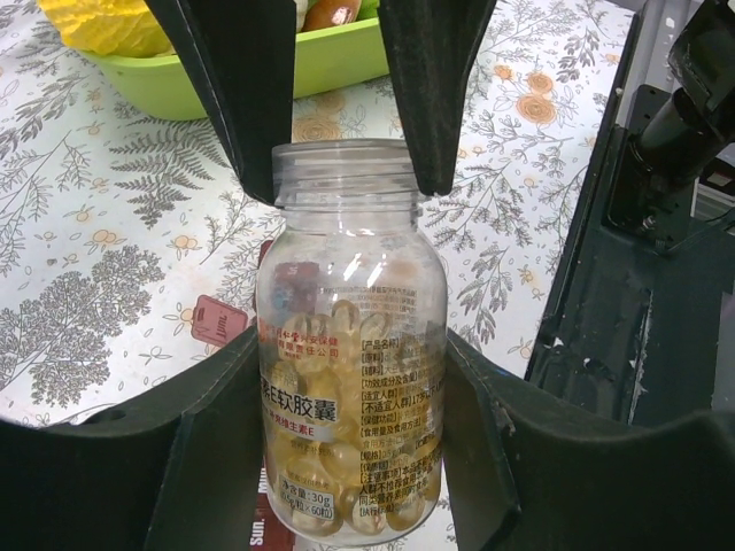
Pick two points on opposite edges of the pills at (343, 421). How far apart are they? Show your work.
Real span ≈ 4.3 cm
Edge pixels: (267, 421), (440, 421)
Apparent span = 440 - 267 = 173 px
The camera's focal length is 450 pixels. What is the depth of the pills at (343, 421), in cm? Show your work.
Distance = focal length * real span / apparent span = 450 * 4.3 / 173 = 11.2 cm
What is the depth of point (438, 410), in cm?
11.4
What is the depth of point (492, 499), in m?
0.080
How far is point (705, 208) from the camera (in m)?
0.405
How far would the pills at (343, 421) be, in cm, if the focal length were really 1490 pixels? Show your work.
Distance = focal length * real span / apparent span = 1490 * 4.3 / 173 = 37.0 cm
